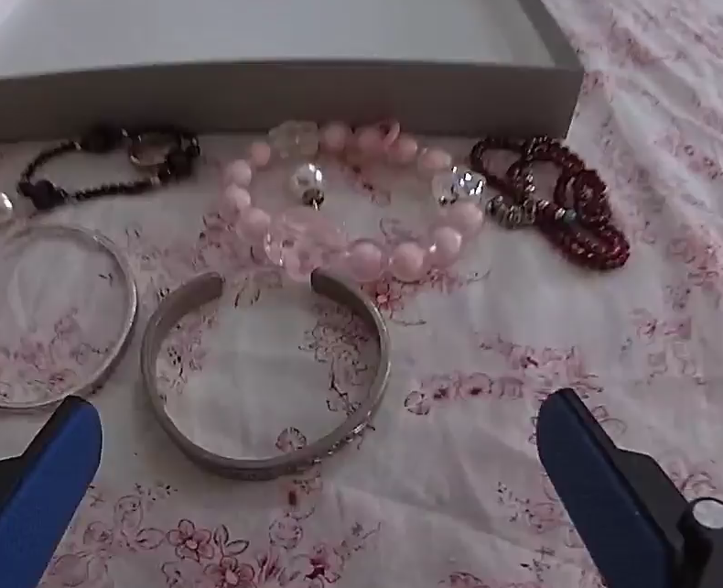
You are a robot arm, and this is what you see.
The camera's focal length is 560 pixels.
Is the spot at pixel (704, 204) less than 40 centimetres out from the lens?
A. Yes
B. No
A
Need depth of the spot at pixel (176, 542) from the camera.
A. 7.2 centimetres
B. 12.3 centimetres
B
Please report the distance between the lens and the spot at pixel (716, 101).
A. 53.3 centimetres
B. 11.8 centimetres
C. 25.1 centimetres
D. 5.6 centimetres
C
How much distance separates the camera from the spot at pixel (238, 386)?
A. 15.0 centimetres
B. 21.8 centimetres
A
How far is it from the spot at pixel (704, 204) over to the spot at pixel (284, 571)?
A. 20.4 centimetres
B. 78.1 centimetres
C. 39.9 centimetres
A
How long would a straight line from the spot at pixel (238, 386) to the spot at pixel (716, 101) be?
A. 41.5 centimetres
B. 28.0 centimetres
B
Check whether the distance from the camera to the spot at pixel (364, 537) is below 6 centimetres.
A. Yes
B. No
B
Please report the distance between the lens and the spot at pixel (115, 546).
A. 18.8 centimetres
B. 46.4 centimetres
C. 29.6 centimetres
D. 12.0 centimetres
D
